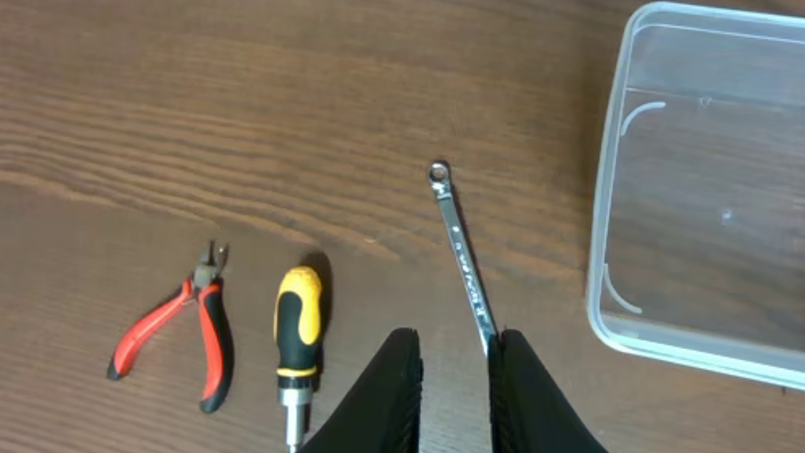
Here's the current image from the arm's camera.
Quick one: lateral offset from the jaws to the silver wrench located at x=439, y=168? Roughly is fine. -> 14 millimeters to the left
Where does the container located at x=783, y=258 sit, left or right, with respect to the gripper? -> Right
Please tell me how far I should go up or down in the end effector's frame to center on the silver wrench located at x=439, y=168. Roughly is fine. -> 92 millimeters down
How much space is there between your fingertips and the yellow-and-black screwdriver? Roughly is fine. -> Approx. 266 millimeters
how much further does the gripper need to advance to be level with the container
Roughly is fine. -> Approx. 214 millimeters
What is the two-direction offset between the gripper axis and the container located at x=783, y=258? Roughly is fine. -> 213 millimeters to the right; 131 millimeters down
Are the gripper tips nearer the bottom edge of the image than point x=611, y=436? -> No
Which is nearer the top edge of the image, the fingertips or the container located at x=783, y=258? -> The container located at x=783, y=258
